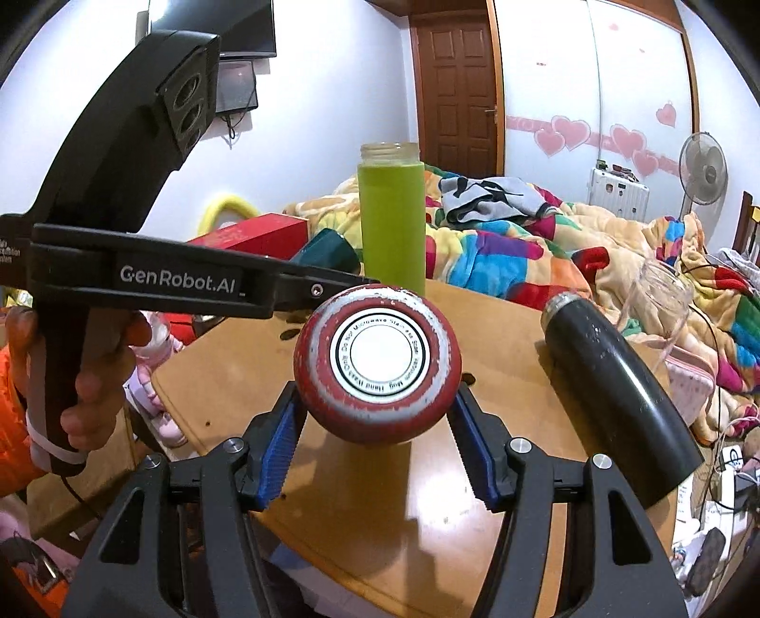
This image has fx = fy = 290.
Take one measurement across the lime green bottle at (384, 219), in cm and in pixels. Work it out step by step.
True span ≈ 5.9 cm
Endpoints: (361, 220), (425, 218)
Span in the image = √((425 - 361)² + (220 - 218)²) = 64 px
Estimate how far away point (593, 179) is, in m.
1.21
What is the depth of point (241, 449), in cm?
7.3
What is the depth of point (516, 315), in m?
0.32
